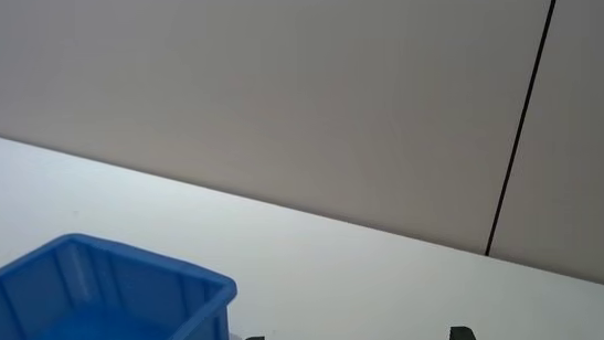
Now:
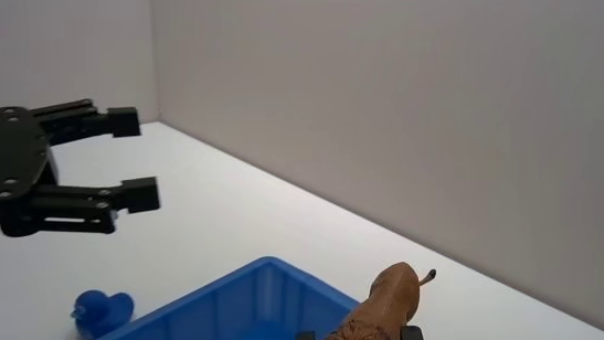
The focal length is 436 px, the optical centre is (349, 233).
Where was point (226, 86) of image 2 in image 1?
[16, 73]
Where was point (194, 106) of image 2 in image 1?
out of view
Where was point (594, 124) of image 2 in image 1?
[379, 51]
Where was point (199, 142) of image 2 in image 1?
[3, 143]
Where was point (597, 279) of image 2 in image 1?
[418, 196]
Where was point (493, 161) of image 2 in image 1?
[303, 104]
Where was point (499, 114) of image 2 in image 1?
[297, 56]
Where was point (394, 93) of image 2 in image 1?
[195, 52]
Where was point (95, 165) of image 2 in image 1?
out of view
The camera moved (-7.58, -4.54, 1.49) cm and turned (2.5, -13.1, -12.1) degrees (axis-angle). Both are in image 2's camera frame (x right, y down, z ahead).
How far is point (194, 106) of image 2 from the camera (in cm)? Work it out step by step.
Match in image 1: out of view, so can't triangulate
Depth by eye ≈ 81.7 cm
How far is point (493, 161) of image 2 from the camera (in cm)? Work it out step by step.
Match in image 1: (303, 104)
Lens distortion: small
Corrected for the turn = (303, 104) rotated by (-2.5, 13.1, 12.1) degrees = (428, 127)
Shift in x = 428 - 493 = -65 px
Pixels from centre = 428 - 349 = 79 px
Depth = (focal length × move right - pixels from centre × move ahead) / shift = (436 × (-7.58) - 79 × 1.49) / (-65) = (-3304.88 - 117.71) / (-65) = -3422.59 / (-65) = 52.7 cm
